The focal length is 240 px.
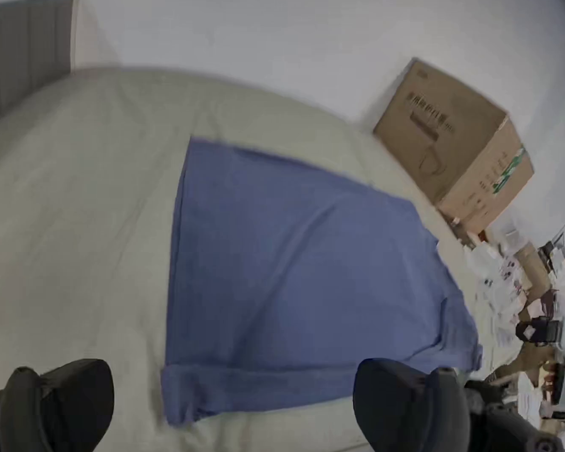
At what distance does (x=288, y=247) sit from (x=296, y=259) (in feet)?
0.075

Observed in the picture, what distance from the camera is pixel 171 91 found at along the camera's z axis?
0.628 m

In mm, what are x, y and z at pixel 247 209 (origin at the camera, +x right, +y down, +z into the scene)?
(-55, -26, 373)

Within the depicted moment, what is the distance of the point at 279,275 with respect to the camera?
1.026 feet

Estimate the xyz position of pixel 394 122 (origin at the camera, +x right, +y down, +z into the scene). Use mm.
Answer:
(586, -525, 1104)

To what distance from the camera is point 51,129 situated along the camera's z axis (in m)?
0.329

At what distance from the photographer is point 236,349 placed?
0.224 meters

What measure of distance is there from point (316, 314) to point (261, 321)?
3.12 inches

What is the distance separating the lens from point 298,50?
889 mm

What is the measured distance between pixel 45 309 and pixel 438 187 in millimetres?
1137

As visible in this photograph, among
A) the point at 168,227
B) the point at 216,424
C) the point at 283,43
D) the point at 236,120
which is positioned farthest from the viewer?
the point at 283,43

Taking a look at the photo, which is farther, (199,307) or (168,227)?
(168,227)

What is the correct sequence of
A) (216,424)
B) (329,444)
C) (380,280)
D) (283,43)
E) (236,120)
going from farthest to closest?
(283,43) > (236,120) > (380,280) > (329,444) > (216,424)

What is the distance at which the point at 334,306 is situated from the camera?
0.317 meters

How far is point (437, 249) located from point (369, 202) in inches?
10.30

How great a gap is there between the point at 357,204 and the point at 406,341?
12.17 inches

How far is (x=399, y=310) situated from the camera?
371 mm

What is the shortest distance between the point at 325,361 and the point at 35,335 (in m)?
0.325

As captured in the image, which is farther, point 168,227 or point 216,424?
point 168,227

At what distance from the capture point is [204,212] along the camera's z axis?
334 millimetres

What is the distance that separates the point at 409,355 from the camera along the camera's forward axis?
316 millimetres

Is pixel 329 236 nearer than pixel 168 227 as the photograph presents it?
No

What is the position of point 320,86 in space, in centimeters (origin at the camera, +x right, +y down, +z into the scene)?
(20.1, -65.3, 103.2)
